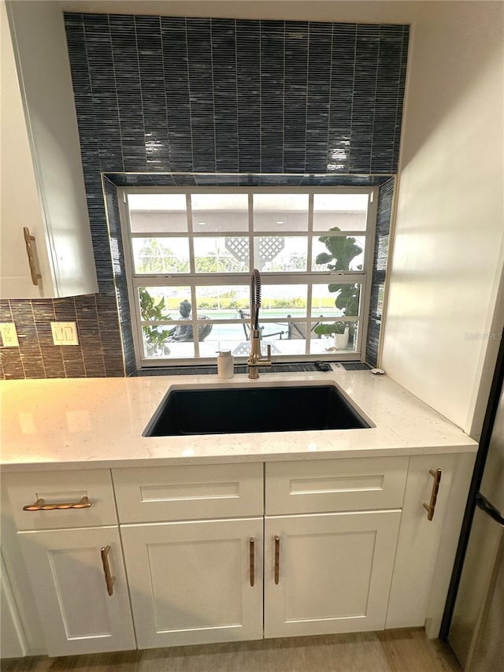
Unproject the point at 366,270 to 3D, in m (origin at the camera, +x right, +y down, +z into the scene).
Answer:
(0.64, -0.37, 1.58)

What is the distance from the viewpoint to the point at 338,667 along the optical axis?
1.04 metres

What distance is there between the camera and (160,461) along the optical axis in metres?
0.85

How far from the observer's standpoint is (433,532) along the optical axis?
1.00 metres

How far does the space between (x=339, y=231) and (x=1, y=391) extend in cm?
186

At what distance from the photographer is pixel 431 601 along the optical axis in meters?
1.07

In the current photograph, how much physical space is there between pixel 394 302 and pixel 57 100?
1.66 meters

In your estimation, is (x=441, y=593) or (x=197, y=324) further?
(x=197, y=324)

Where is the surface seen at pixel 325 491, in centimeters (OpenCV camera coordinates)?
(24, 52, 93)

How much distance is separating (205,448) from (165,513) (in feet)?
0.85

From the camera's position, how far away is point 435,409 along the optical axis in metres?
1.10

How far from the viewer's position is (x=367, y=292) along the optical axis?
1.61 meters

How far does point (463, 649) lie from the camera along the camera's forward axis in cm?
101

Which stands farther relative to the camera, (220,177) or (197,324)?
(197,324)

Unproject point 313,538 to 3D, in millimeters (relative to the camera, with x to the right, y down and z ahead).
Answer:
(212, 702, 978)

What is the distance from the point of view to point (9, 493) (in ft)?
2.86

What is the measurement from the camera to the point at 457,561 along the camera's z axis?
1029 mm

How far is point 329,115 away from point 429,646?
2231 millimetres

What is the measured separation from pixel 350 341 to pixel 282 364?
43 cm

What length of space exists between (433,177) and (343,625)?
175 centimetres

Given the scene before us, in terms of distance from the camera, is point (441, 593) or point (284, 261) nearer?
point (441, 593)
